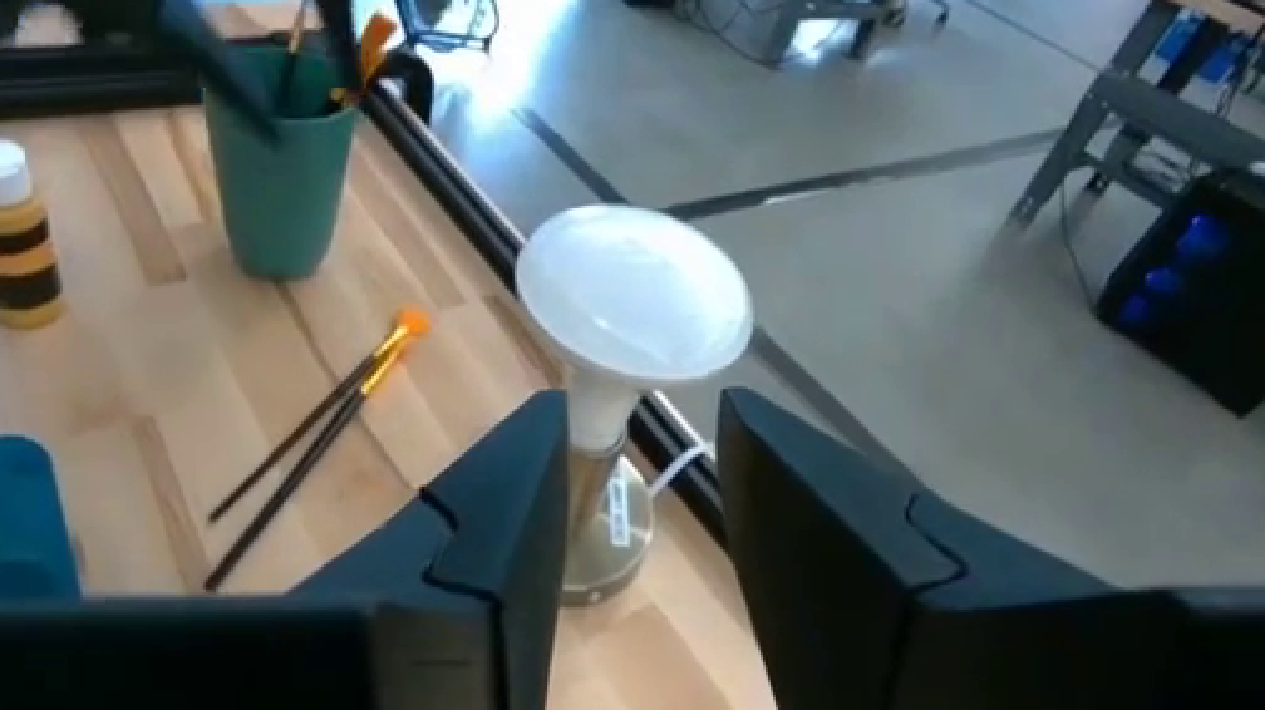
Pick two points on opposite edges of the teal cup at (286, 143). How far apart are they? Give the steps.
Physical span ≈ 14.1 cm
Opposite edges: (272, 43), (306, 276)
Span in the image = sqrt((306 - 272)^2 + (276 - 43)^2) = 235 px
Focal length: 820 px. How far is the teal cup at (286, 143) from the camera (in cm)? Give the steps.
Distance = focal length * physical span / span in the image = 820 * 14.1 / 235 = 49.2 cm
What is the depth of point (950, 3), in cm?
468.3
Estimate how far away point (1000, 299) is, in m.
2.373
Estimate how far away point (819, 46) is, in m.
3.688
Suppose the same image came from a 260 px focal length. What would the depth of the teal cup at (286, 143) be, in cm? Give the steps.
Distance = focal length * physical span / span in the image = 260 * 14.1 / 235 = 15.6 cm
